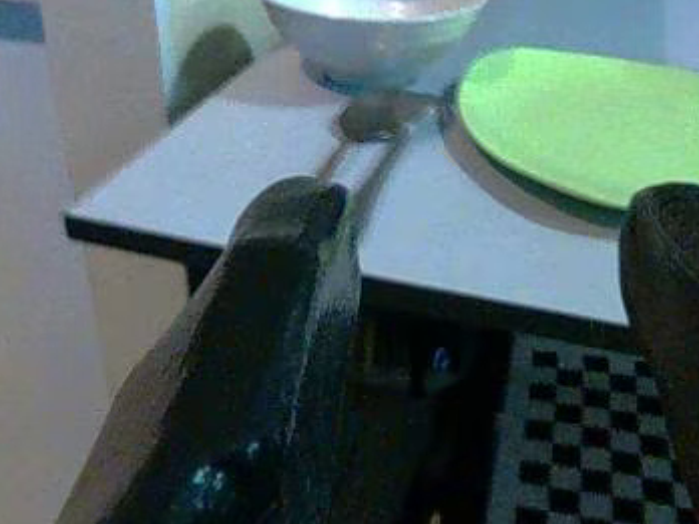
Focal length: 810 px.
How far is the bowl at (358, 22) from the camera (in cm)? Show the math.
True size ≈ 12.2 cm
Edges: (274, 22), (473, 22)
Size in pixels = 473 - 274 = 199 px
Depth = focal length * true size / size in pixels = 810 * 12.2 / 199 = 49.7 cm
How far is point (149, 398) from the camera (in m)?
0.06
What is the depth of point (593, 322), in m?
0.33
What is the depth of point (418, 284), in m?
0.35
